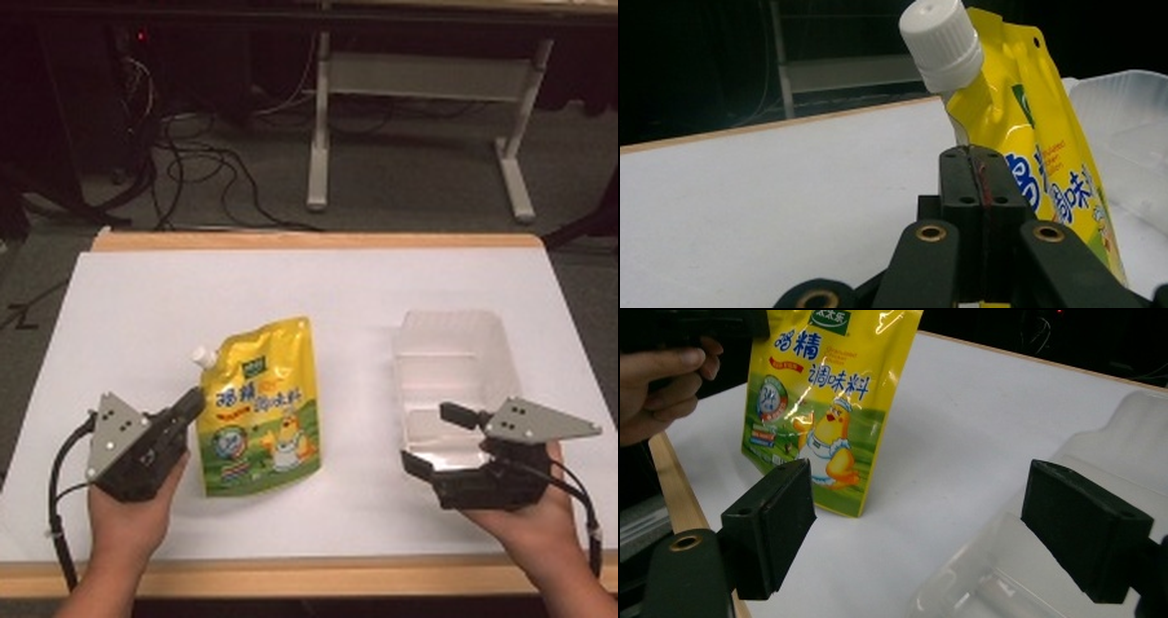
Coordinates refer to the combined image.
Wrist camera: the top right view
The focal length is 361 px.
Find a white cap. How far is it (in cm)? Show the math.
Position in the image: (938, 39)
Endpoints: (913, 56), (973, 28)
Apparent size = sqrt((973 - 913)**2 + (56 - 28)**2) = 66 px
Real size ~ 2.2 cm
Distance = focal length * real size / apparent size = 361 * 2.2 / 66 = 12.0 cm
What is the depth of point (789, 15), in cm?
148.1
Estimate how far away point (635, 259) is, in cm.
25.8
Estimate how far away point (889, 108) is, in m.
0.51
